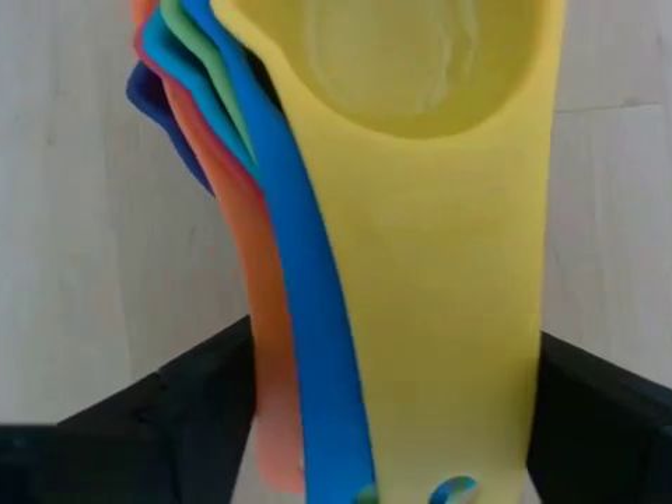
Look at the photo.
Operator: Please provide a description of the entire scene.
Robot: A stack of brightly coloured plastic measuring scoops, with a yellow one on top and blue, green, teal, orange and dark blue pieces fanned out beneath it, lies over a pale wood-grained surface. Two dark gripper fingers appear on either side of the stack near the bottom of the view.
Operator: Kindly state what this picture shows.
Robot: The picture shows a fanned stack of colourful plastic measuring scoops between two dark gripper fingers, above a pale wood-grained surface.
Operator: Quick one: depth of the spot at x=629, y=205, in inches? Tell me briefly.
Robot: It's 6.1 in away.
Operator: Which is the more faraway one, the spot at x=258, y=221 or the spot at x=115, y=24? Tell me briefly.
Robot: It's the spot at x=115, y=24.
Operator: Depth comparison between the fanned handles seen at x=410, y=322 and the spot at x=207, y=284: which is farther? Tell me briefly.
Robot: The spot at x=207, y=284 is the farther one.
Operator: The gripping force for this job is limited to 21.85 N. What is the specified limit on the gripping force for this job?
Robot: The gripping force is limited to 21.85 N.
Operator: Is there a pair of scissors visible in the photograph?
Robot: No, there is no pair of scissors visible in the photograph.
